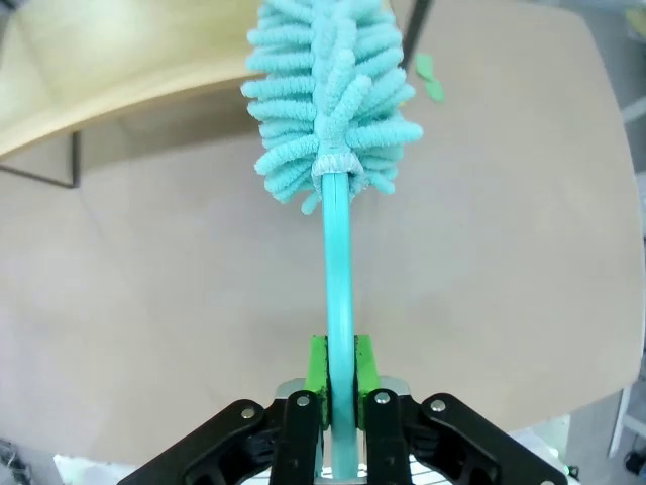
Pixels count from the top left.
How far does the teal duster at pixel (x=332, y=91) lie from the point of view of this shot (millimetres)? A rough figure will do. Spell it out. One hundred twenty-six millimetres
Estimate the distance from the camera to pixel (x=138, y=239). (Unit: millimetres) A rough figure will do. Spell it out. Four hundred four millimetres
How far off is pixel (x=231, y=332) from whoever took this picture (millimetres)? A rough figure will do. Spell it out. Four hundred three millimetres
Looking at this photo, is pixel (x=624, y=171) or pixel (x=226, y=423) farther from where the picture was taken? Pixel (x=624, y=171)
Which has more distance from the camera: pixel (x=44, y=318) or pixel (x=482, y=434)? Pixel (x=44, y=318)
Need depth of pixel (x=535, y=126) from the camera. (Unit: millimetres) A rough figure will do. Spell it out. Three hundred ninety-eight millimetres
